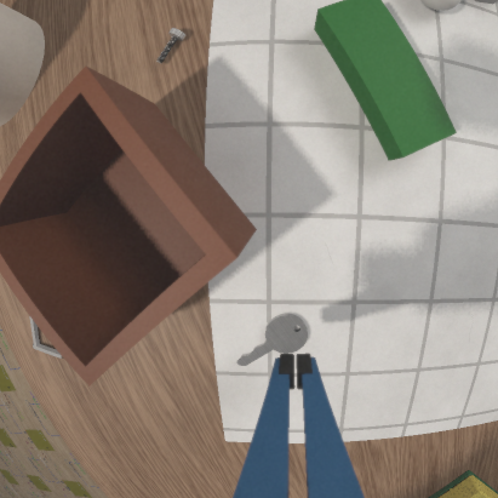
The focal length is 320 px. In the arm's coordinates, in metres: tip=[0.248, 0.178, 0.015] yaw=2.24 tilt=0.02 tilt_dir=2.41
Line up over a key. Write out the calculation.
Key: pixel (279, 338)
Going straight down, the gripper lands at: (293, 326)
Error right in the picture ≈ -0.009 m
Error up in the picture ≈ -0.006 m
Picture right, in the arm's axes = (cos(yaw), sin(yaw)) = (cos(2.24), sin(2.24)) = (-0.620, 0.784)
Picture up, in the arm's axes = (-sin(yaw), cos(yaw)) = (-0.784, -0.620)
Move = error right × picture right + error up × picture up = -0.009 × (-0.620, 0.784) + (-0.006) × (-0.784, -0.620) = (0.010, -0.003) m
New position = tip + move = (0.248, 0.178) + (0.010, -0.003) = (0.258, 0.175) m
Distance to move = √(0.010² + (-0.003)²) = 0.010 m
Already lined up (within 0.02 m)? 0.010 < 0.02, so yes
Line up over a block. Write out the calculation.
Block: pixel (383, 74)
Going straight down, the gripper lands at: (293, 326)
Error right in the picture ≈ 0.043 m
Error up in the picture ≈ 0.134 m
Picture right, in the arm's axes = (cos(yaw), sin(yaw)) = (cos(2.24), sin(2.24)) = (-0.620, 0.784)
Picture up, in the arm's axes = (-sin(yaw), cos(yaw)) = (-0.784, -0.620)
Move = error right × picture right + error up × picture up = 0.043 × (-0.620, 0.784) + 0.134 × (-0.784, -0.620) = (-0.132, -0.049) m
New position = tip + move = (0.248, 0.178) + (-0.132, -0.049) = (0.116, 0.129) m
Distance to move = √((-0.132)² + (-0.049)²) = 0.141 m
Already lined up (within 0.02 m)? 0.141 ≥ 0.02, so no
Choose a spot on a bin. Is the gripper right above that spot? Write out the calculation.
Bin: pixel (107, 223)
Going straight down, the gripper lands at: (293, 326)
Error right in the picture ≈ -0.106 m
Error up in the picture ≈ 0.065 m
Picture right, in the arm's axes = (cos(yaw), sin(yaw)) = (cos(2.24), sin(2.24)) = (-0.620, 0.784)
Picture up, in the arm's axes = (-sin(yaw), cos(yaw)) = (-0.784, -0.620)
Move = error right × picture right + error up × picture up = -0.106 × (-0.620, 0.784) + 0.065 × (-0.784, -0.620) = (0.015, -0.123) m
New position = tip + move = (0.248, 0.178) + (0.015, -0.123) = (0.263, 0.055) m
Distance to move = √(0.015² + (-0.123)²) = 0.124 m
Lined up (within 0.02 m)? 0.124 ≥ 0.02, so no
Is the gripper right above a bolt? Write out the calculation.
Bolt: pixel (171, 43)
Going straight down, the gripper lands at: (293, 326)
Error right in the picture ≈ -0.064 m
Error up in the picture ≈ 0.164 m
Picture right, in the arm's axes = (cos(yaw), sin(yaw)) = (cos(2.24), sin(2.24)) = (-0.620, 0.784)
Picture up, in the arm's axes = (-sin(yaw), cos(yaw)) = (-0.784, -0.620)
Move = error right × picture right + error up × picture up = -0.064 × (-0.620, 0.784) + 0.164 × (-0.784, -0.620) = (-0.089, -0.152) m
New position = tip + move = (0.248, 0.178) + (-0.089, -0.152) = (0.159, 0.026) m
Distance to move = √((-0.089)² + (-0.152)²) = 0.176 m
Lined up (within 0.02 m)? 0.176 ≥ 0.02, so no
